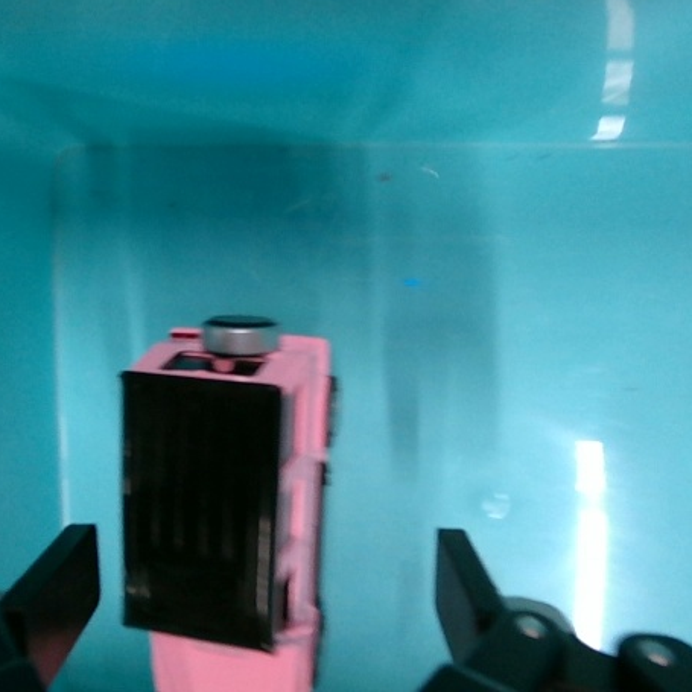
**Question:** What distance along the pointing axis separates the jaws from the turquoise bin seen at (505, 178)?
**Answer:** Approx. 2.5 centimetres.

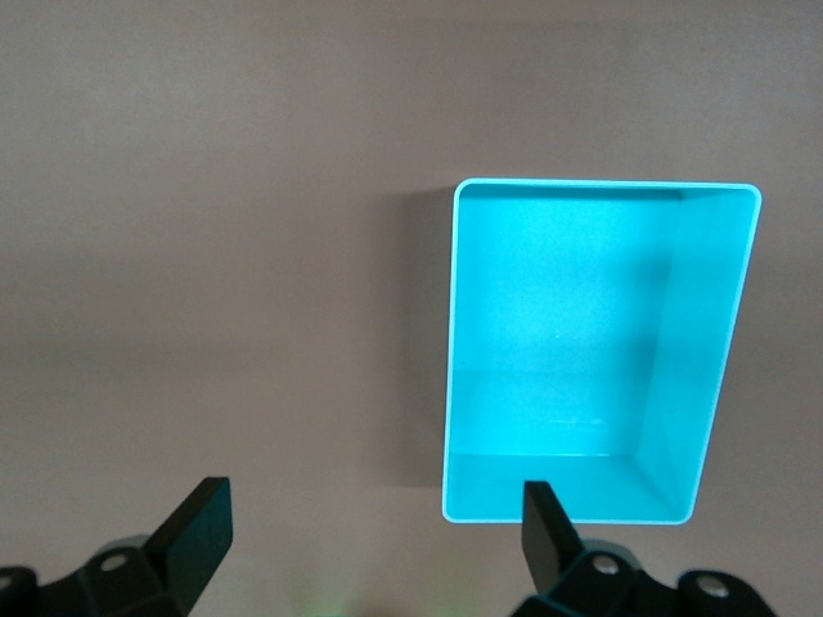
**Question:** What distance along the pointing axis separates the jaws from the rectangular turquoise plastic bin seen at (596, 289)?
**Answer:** Approx. 34.6 centimetres.

